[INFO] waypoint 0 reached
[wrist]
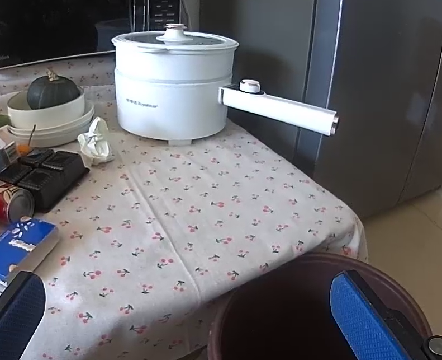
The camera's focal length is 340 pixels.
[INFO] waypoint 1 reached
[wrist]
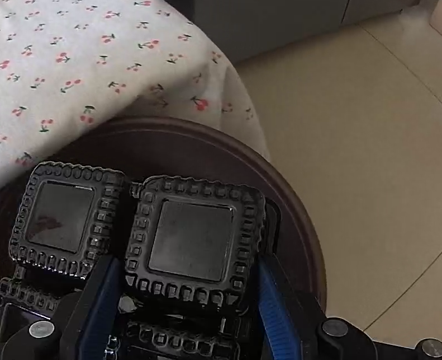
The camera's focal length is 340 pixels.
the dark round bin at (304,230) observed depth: 0.235m.
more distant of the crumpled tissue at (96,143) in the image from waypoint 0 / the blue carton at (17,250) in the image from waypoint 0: The crumpled tissue.
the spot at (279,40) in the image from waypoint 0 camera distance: 0.693m.
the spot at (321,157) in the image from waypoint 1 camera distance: 0.607m.
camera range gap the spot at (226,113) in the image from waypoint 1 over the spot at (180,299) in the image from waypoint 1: 0.218m.
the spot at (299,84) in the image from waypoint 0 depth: 0.669m.
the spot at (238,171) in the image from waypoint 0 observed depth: 0.544m.
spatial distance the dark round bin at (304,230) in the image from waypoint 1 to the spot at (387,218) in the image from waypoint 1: 0.406m.
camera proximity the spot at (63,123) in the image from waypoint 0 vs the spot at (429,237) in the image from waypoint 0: The spot at (63,123) in the image from waypoint 0.
